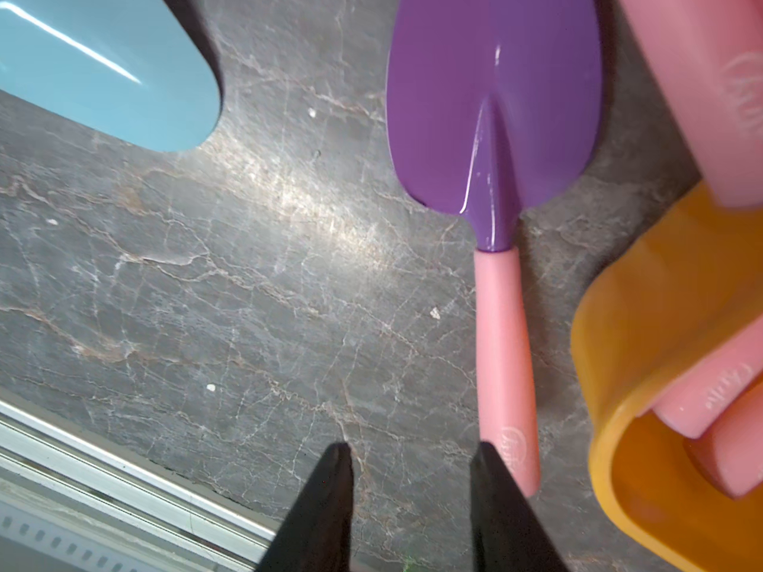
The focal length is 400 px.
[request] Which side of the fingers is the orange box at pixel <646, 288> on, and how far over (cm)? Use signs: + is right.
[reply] 7.8
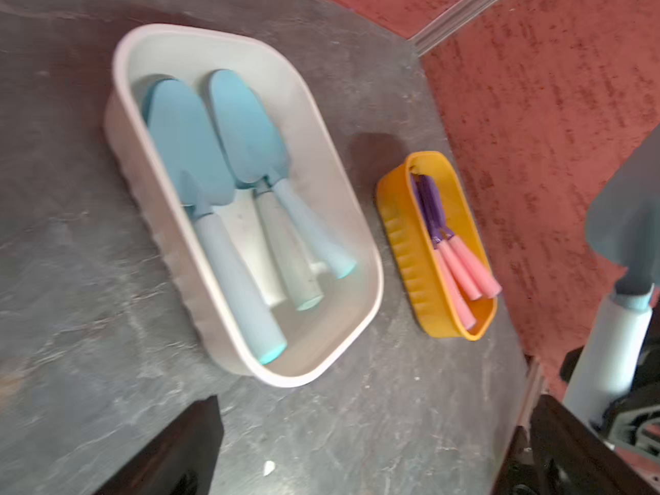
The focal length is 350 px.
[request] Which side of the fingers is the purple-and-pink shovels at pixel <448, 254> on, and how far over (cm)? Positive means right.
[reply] 11.6
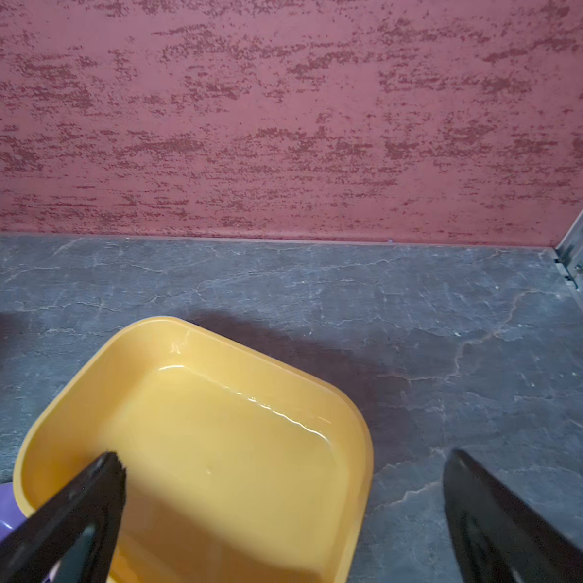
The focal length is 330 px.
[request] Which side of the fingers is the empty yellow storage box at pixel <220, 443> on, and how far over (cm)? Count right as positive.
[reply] -5.4
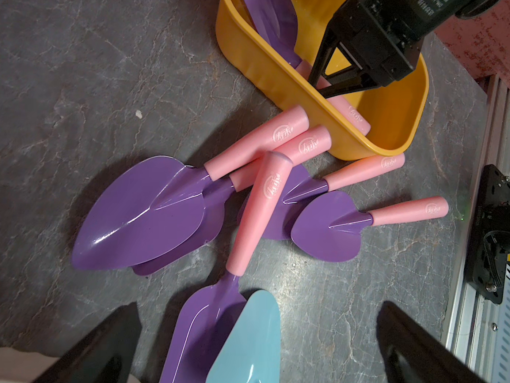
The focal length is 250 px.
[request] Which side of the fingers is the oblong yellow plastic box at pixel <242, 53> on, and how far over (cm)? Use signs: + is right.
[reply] -1.3
